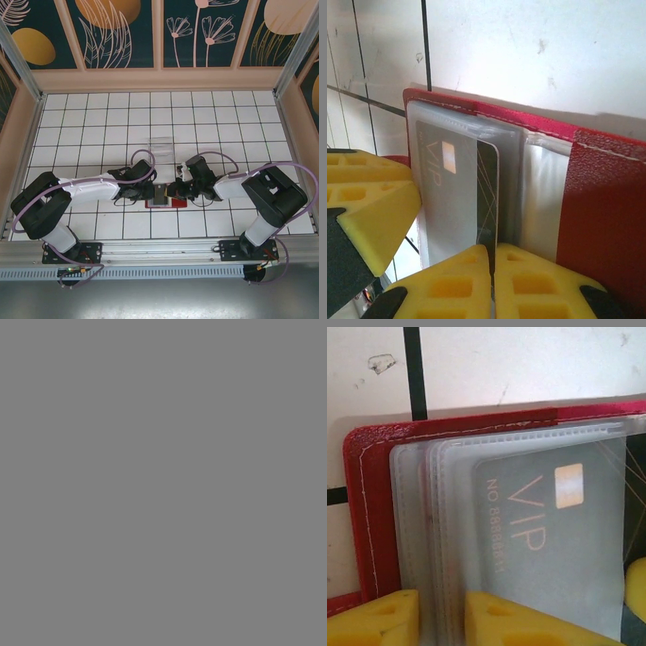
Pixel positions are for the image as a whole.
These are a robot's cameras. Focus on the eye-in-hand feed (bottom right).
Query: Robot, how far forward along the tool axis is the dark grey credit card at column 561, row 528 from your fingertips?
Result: 1.5 centimeters
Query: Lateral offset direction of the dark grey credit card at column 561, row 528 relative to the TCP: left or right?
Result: right
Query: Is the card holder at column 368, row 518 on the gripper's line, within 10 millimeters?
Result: no
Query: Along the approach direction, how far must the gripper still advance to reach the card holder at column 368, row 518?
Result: 0.5 centimeters
